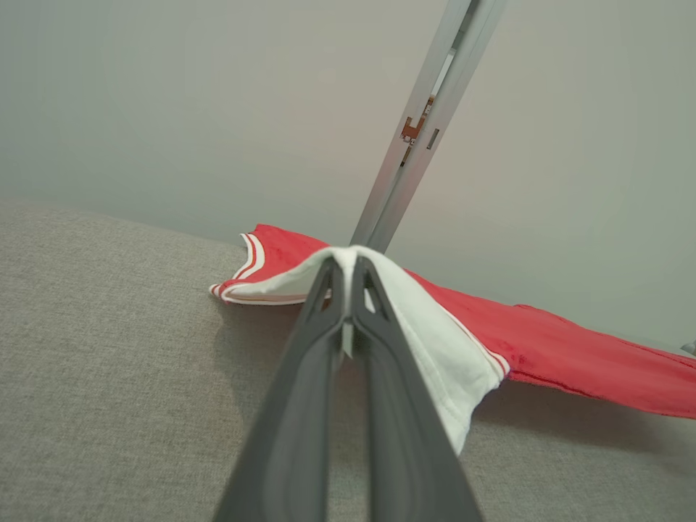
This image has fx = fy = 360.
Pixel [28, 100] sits 472 millimeters from the camera.
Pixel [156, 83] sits 486 millimeters from the camera.
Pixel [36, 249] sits 231 millimeters from the camera.
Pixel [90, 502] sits 130 millimeters from the camera.
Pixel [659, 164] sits 668 millimeters from the camera.
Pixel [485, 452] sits 217 millimeters from the camera.
